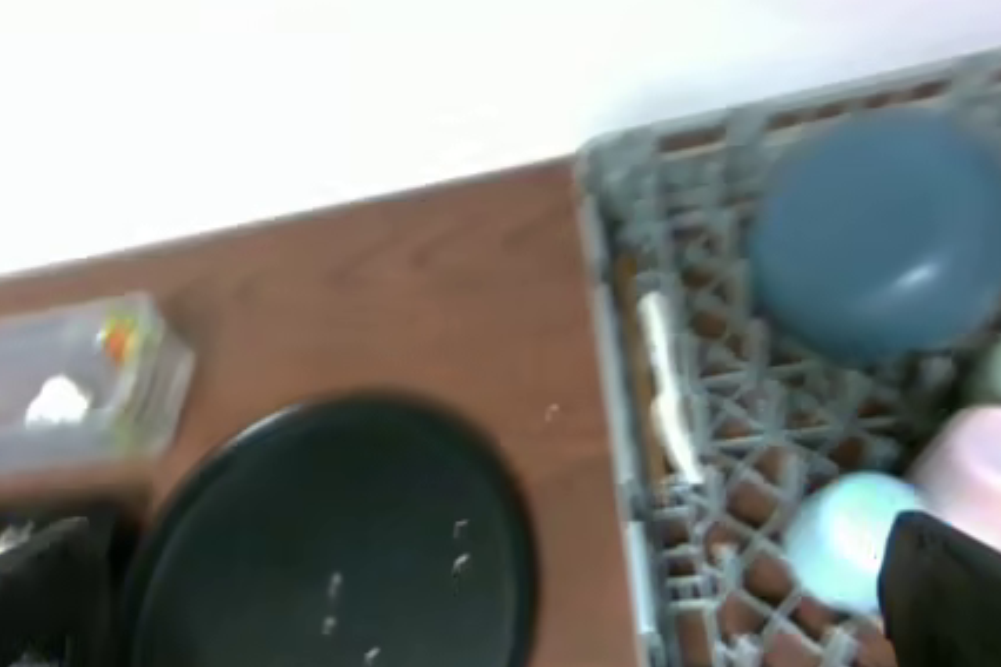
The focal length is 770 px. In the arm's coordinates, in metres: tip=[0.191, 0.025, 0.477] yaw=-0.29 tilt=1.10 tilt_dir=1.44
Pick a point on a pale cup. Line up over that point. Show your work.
Pale cup: at (992, 468)
Going straight down, the gripper lands: below the picture
Offset right in the picture ~ 0.178 m
Offset up in the picture ~ 0.150 m
Picture right, in the arm's axes = (cos(yaw), sin(yaw)) = (cos(-0.29), sin(-0.29)) = (0.958, -0.286)
Picture up, in the arm's axes = (-sin(yaw), cos(yaw)) = (0.286, 0.958)
Move = offset right * picture right + offset up * picture up = 0.178 * (0.958, -0.286) + 0.150 * (0.286, 0.958) = (0.213, 0.093) m
Target = tip + move = (0.191, 0.025) + (0.213, 0.093) = (0.404, 0.118) m
Length of the move = sqrt(0.213**2 + 0.093**2) = 0.232 m
Lined up before the move (within 0.02 m)? 0.232 >= 0.02, so no
